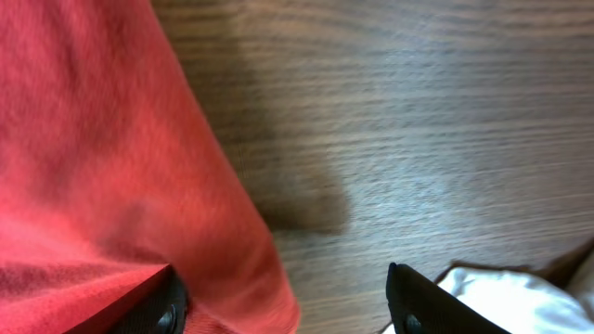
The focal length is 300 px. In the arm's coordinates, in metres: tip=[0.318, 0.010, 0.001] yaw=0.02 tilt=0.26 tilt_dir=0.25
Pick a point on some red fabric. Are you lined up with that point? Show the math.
Red fabric: pixel (124, 200)
Where the gripper would land: (284, 252)
Gap right in the picture: about -0.045 m
Gap up in the picture: about 0.029 m
Picture right, in the arm's axes = (cos(yaw), sin(yaw)) = (cos(0.02), sin(0.02)) = (1.000, 0.020)
Picture up, in the arm's axes = (-sin(yaw), cos(yaw)) = (-0.020, 1.000)
Move = gap right * picture right + gap up * picture up = -0.045 * (1.000, 0.020) + 0.029 * (-0.020, 1.000) = (-0.046, 0.028) m
New position = tip + move = (0.318, 0.010) + (-0.046, 0.028) = (0.272, 0.038) m
Distance to move = sqrt((-0.046)^2 + 0.028^2) = 0.054 m
Lined up (within 0.02 m)? 0.054 >= 0.02, so no
